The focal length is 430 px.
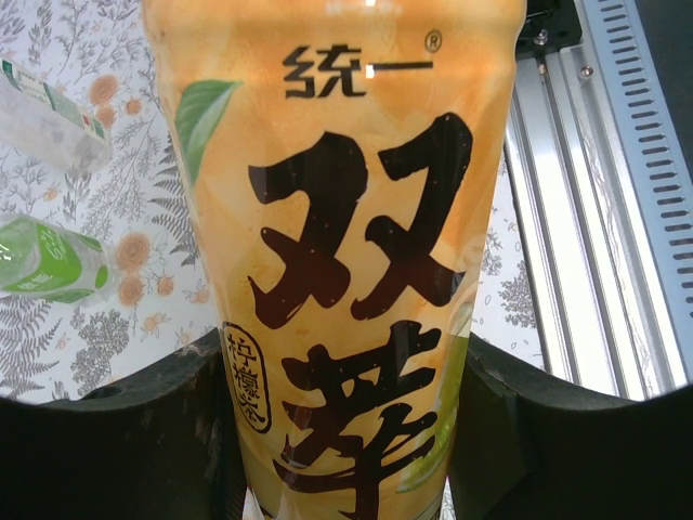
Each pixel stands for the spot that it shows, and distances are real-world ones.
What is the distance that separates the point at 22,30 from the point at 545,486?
758 mm

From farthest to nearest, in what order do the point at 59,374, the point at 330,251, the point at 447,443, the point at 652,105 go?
the point at 59,374 → the point at 652,105 → the point at 447,443 → the point at 330,251

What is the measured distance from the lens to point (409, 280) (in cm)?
6.1

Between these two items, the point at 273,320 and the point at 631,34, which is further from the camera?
the point at 631,34

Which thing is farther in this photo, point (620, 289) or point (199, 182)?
point (620, 289)

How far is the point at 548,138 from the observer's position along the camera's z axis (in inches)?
14.31

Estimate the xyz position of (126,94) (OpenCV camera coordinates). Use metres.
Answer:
(-0.252, -0.193, 0.489)

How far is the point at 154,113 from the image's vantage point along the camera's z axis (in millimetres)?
472

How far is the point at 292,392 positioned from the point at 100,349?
41.8cm

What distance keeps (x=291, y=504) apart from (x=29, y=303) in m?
0.485

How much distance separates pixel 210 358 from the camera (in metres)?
0.092

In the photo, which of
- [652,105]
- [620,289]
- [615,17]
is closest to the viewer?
[620,289]

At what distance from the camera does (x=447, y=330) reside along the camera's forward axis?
0.234 ft

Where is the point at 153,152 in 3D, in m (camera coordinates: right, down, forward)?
(-0.206, -0.118, 0.459)

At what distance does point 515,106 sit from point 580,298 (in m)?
0.177

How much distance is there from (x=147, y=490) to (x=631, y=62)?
457mm

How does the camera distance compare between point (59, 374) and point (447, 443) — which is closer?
point (447, 443)

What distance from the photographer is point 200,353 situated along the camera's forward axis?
0.094 m

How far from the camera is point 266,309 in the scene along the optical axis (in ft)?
0.216

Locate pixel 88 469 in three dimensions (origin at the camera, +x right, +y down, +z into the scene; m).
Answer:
(-0.030, 0.025, 0.050)

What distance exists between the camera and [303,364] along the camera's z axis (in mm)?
68

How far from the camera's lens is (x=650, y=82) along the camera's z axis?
0.354 m

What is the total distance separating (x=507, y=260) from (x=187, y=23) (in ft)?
1.095
